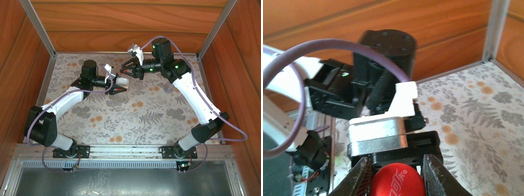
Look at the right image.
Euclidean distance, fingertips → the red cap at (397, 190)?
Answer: approx. 27 mm
